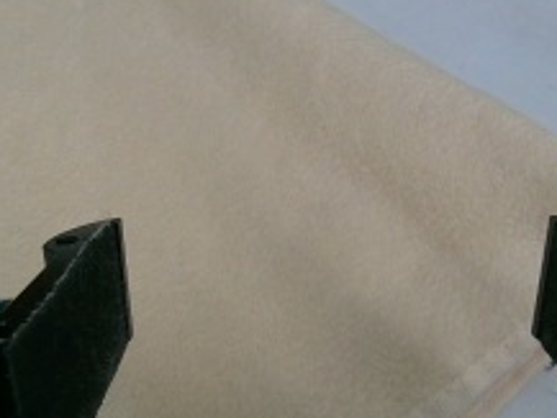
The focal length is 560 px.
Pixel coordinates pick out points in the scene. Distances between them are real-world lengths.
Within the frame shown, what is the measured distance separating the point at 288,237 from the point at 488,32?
146mm

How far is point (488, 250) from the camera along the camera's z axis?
6.63 inches

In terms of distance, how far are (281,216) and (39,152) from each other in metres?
0.093

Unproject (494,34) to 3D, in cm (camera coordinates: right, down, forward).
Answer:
(9.7, -7.8, 25.3)

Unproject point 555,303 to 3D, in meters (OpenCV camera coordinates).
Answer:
(0.047, 0.016, 0.095)

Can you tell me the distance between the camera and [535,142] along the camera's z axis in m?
0.183

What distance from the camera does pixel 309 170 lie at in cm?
19.8

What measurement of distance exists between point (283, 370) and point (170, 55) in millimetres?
146

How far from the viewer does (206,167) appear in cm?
20.5

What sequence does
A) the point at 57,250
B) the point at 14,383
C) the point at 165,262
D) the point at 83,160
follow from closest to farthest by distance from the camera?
the point at 14,383
the point at 57,250
the point at 165,262
the point at 83,160

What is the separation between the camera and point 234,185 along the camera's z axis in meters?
0.199

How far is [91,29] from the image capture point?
24.9 cm

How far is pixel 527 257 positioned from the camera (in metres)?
0.165

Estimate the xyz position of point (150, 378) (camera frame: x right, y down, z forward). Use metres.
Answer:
(-0.036, 0.047, 0.153)

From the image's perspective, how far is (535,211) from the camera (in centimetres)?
17.1

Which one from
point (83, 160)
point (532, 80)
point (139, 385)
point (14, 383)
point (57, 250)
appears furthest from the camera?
point (532, 80)

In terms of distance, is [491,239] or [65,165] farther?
[65,165]

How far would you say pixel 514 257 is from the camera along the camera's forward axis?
16.6cm

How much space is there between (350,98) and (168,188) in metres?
0.074

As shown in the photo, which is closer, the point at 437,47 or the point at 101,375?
the point at 101,375

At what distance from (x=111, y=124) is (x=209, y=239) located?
67 mm

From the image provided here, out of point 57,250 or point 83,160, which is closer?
point 57,250

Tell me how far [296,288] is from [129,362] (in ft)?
0.174
